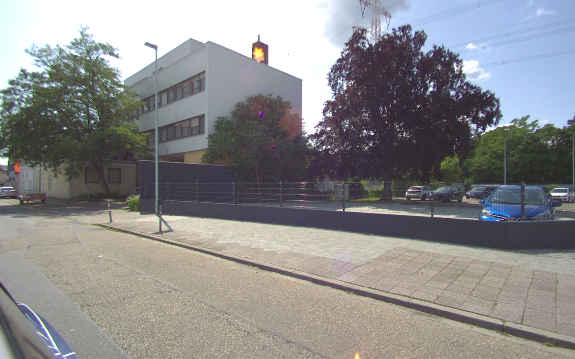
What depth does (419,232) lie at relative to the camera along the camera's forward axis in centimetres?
769

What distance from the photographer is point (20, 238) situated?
28.1 ft

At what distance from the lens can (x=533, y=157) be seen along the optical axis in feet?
192

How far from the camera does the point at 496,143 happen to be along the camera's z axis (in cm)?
6593

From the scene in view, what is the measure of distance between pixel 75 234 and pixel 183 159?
21.6m

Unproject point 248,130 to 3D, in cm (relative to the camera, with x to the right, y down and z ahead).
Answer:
(-292, -354, 2207)

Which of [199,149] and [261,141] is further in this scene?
[199,149]

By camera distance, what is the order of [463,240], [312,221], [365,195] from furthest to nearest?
1. [365,195]
2. [312,221]
3. [463,240]

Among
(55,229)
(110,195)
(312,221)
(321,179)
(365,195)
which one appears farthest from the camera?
(365,195)

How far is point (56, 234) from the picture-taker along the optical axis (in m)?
9.36

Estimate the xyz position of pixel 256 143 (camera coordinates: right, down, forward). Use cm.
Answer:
(-222, -251, 2146)

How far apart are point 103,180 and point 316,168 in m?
20.6

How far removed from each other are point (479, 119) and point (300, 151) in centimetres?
1363

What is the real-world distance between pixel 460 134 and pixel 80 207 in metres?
28.3

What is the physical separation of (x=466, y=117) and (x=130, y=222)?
85.0ft

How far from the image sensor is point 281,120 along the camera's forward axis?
2387 cm

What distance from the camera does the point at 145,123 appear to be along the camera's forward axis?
100ft

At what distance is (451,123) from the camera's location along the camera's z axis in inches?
852

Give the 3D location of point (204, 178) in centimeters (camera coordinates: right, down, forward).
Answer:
(-544, -4, 1967)

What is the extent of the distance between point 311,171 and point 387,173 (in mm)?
6824

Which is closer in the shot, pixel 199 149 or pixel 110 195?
pixel 199 149

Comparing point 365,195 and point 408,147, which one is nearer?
point 408,147

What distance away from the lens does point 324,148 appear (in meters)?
24.0
